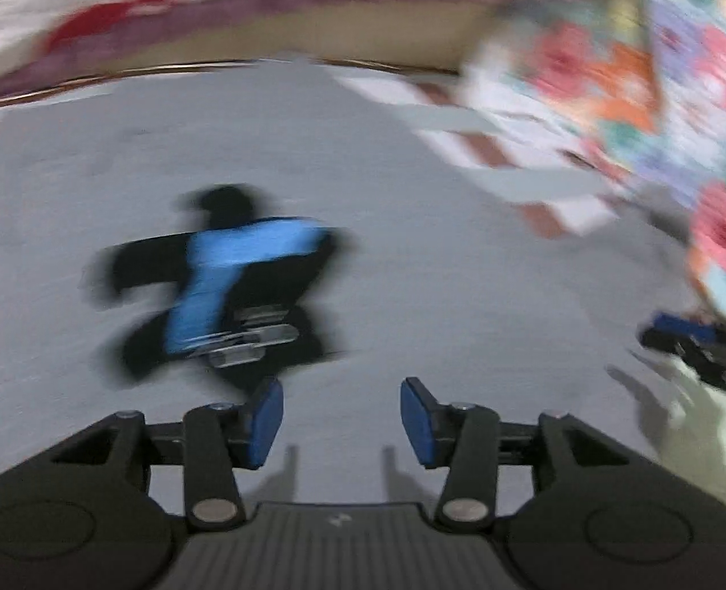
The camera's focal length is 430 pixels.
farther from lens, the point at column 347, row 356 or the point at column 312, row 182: The point at column 312, row 182.
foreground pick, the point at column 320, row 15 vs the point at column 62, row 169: The point at column 62, row 169.
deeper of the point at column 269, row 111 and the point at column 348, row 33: The point at column 348, row 33.
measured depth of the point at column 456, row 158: 0.459m.
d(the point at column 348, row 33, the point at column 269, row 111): 0.208m.
